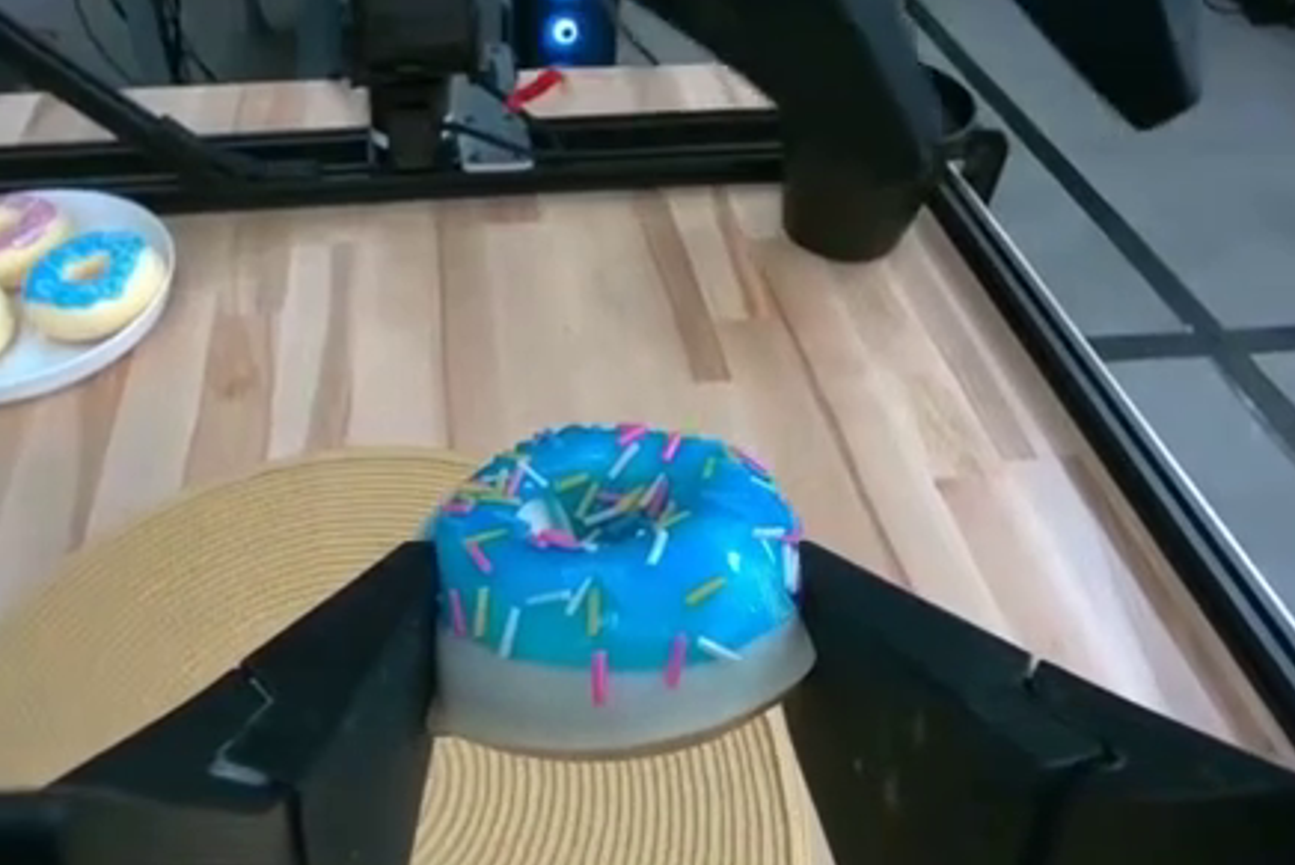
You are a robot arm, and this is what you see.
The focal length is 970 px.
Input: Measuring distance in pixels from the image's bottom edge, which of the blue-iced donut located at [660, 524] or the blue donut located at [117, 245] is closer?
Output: The blue-iced donut.
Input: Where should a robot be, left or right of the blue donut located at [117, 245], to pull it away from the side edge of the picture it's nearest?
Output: Right.
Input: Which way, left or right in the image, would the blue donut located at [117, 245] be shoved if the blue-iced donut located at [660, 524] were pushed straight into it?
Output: Left.
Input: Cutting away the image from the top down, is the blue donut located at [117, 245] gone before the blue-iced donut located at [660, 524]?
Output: Yes.
